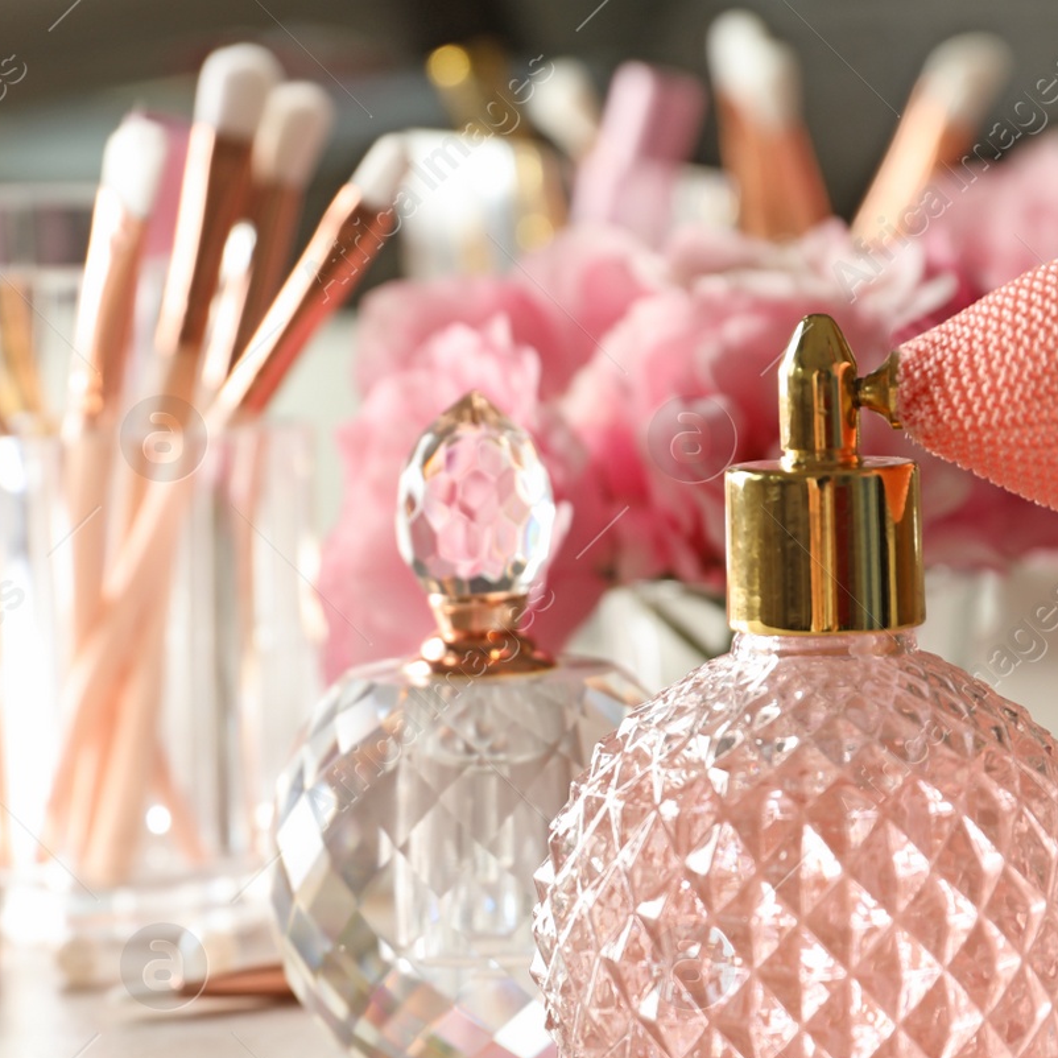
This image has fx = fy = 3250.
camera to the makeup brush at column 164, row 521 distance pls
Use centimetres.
43.8 cm
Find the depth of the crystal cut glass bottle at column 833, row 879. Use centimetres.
32.8 cm
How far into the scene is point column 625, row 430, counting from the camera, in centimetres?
41.3 cm
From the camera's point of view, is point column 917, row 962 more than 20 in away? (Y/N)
N
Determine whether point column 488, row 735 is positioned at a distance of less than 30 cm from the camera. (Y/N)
N
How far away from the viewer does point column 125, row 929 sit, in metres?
0.441 m
